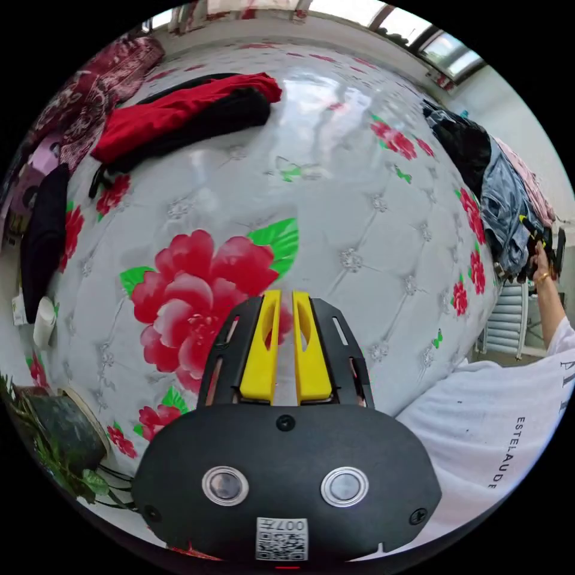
Prompt: So how far away from us is point (151, 248) in this picture? Use a full sentence.
Response: From the look of it, point (151, 248) is 155 millimetres from the camera.

Prompt: Taking depth into account, what's the distance between point (163, 259) and point (400, 347)? Use a full sentence.
Response: The vector from point (163, 259) to point (400, 347) has a length of 327 millimetres.

Prompt: Work out how much farther point (371, 293) lies from the camera than point (201, 266) does. Use a full sentence.
Response: The additional distance from the camera to point (371, 293), beyond point (201, 266), is 35 millimetres.

Prompt: If I drew a straight line from point (286, 190) to point (371, 293), how long would it be? Use a full sentence.
Response: A straight line from point (286, 190) to point (371, 293) would be 167 millimetres long.

Prompt: distance from camera to point (286, 190)? Tell me briefly.
Response: Point (286, 190) is at a depth of 187 millimetres.

Prompt: Guess how far point (284, 225) is from the lens. Tell me briefly.
Response: The distance from the camera to point (284, 225) is 184 millimetres.

